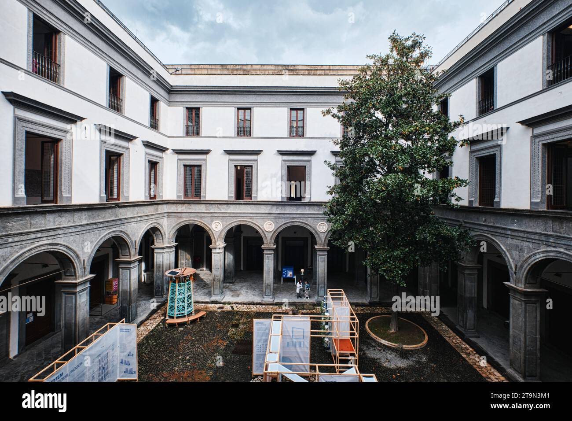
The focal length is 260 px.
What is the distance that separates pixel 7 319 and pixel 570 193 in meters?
25.1

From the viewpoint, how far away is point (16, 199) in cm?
882

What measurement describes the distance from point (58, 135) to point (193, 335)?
1048 centimetres

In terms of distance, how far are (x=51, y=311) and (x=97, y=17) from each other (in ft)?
47.2

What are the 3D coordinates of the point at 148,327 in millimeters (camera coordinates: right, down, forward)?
(-7229, 6122, 13602)

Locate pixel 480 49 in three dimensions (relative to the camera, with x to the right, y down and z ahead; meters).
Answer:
(9.30, -7.70, 12.39)

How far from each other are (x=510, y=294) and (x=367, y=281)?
8511 mm

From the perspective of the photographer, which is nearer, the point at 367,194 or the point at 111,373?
the point at 111,373

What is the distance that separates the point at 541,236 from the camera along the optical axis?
9.36 metres

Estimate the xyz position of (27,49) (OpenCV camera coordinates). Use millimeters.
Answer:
(-9042, -5625, 9078)

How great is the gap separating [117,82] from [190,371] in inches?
586

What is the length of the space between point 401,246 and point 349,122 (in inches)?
255

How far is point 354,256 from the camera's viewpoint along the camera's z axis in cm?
2272

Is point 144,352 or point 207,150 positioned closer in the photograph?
point 144,352

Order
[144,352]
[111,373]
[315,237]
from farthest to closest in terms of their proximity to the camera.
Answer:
1. [315,237]
2. [144,352]
3. [111,373]

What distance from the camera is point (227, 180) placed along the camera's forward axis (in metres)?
17.7

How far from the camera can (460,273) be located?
44.3 feet

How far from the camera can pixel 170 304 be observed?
1405 centimetres

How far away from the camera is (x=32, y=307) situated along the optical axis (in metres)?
12.0

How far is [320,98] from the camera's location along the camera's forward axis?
17672 mm

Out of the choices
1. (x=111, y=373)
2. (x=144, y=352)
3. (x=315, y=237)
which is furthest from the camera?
(x=315, y=237)

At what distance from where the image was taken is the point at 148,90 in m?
16.0

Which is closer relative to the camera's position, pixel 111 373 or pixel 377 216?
pixel 111 373
